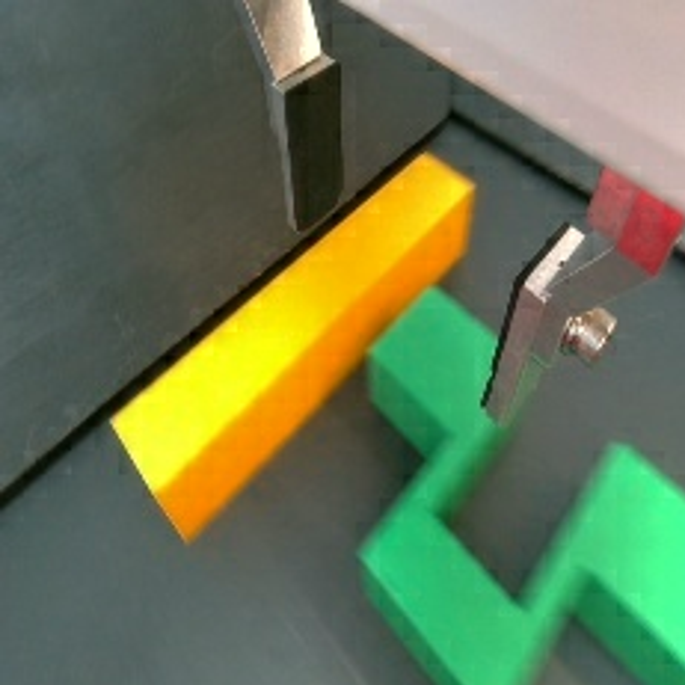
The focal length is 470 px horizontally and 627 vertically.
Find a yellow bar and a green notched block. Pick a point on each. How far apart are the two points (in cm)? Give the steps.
Yellow bar: at (203, 428), depth ≈ 18.9 cm
Green notched block: at (647, 570), depth ≈ 16.4 cm
Offset across the image ≈ 17.1 cm
Depth offset = 18.9 − 16.4 = 2.5 cm
Straight-line distance = √(offset across the image² + depth offset²) = √(17.1² + 2.5²) = 17.3 cm
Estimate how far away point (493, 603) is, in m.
0.161
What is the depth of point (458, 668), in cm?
15.2
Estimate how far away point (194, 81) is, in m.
0.247
